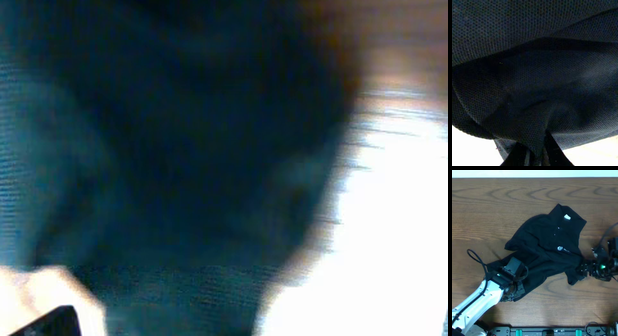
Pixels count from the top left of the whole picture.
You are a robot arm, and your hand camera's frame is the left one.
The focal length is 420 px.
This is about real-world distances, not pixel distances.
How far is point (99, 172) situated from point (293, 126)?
1.56 inches

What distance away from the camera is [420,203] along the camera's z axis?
3.55 inches

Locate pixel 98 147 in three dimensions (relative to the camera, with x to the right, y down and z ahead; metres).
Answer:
(-0.020, -0.003, 0.069)

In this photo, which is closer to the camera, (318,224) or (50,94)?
(50,94)

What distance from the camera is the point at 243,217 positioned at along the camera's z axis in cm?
7.9

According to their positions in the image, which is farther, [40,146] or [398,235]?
[398,235]

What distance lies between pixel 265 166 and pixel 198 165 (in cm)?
1.4

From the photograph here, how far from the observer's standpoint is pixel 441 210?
0.088m

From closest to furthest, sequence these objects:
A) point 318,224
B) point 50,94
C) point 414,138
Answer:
point 50,94 < point 414,138 < point 318,224

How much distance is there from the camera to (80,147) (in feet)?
0.224

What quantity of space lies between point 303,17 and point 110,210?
0.194 ft

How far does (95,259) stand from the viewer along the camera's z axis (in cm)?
7.6

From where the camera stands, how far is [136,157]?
71mm

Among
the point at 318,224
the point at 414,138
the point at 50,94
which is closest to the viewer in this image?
the point at 50,94

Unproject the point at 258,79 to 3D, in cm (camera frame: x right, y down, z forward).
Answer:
(0.7, -1.8, 8.5)

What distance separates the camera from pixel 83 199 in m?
0.071

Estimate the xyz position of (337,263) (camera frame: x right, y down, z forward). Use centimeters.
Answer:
(3.0, 2.5, 10.7)

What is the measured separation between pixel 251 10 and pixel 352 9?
21 millimetres

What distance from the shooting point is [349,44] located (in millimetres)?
89

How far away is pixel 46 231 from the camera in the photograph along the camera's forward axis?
73 mm

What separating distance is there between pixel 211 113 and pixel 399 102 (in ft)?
0.133

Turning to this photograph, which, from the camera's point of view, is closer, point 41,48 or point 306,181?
point 41,48

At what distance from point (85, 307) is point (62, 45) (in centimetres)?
15.4
